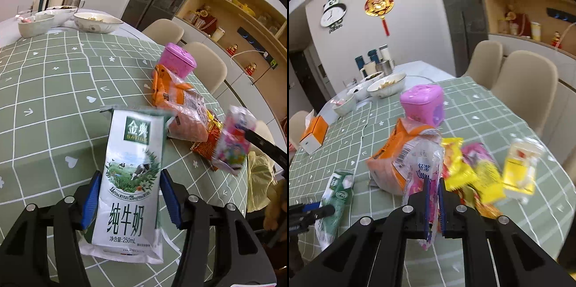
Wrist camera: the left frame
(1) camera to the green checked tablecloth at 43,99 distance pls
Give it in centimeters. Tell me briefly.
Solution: The green checked tablecloth at 43,99 has a depth from the camera of 15.2 cm.
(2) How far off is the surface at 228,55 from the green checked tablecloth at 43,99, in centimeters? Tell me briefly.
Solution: Straight-line distance, the green checked tablecloth at 43,99 to the surface at 228,55: 117.9 cm.
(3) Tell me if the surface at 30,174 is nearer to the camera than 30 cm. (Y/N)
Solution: Y
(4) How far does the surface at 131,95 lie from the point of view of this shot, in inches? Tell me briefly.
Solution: The surface at 131,95 lies at roughly 9.3 in from the camera.
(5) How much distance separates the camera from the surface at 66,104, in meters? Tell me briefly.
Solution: The distance from the camera to the surface at 66,104 is 0.167 m.
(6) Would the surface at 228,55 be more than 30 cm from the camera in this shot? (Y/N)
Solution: Y
